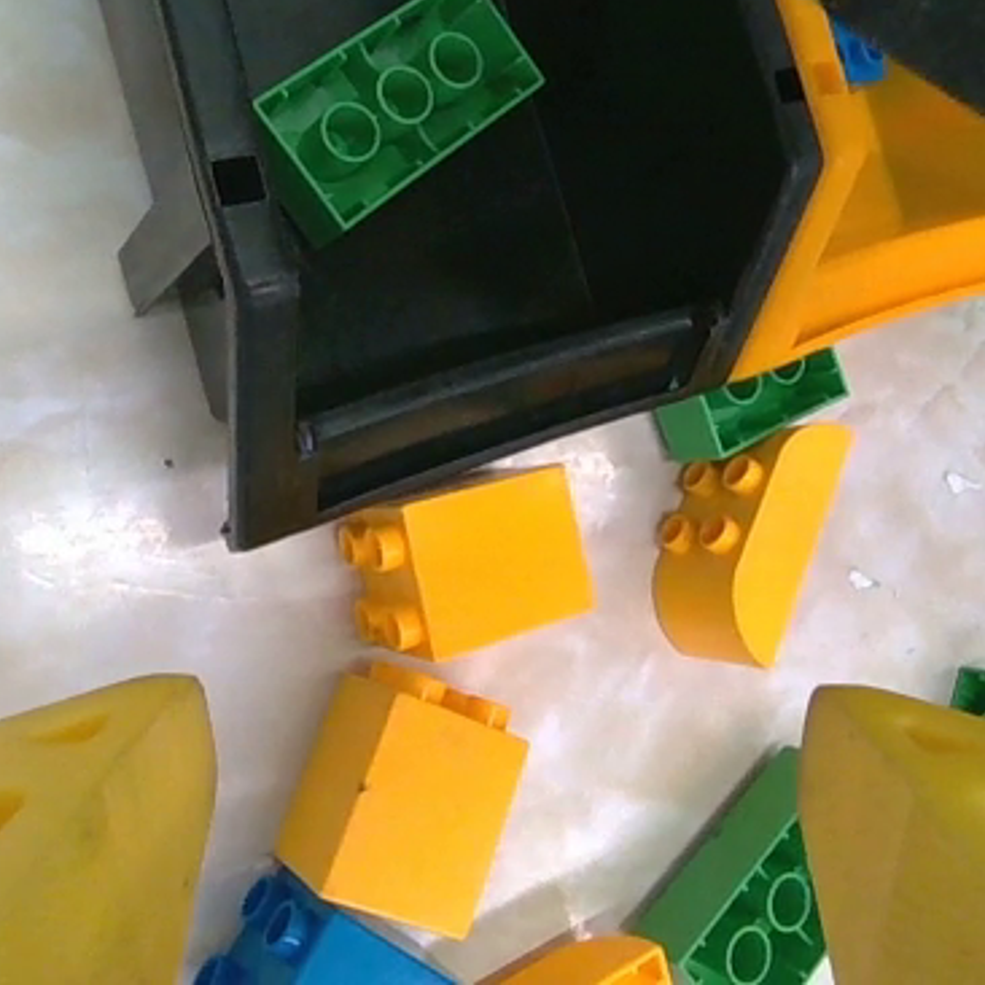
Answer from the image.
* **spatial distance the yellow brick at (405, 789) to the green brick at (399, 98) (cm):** 14.4
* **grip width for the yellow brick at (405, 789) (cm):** 4.2
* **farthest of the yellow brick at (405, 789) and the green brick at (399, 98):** green brick
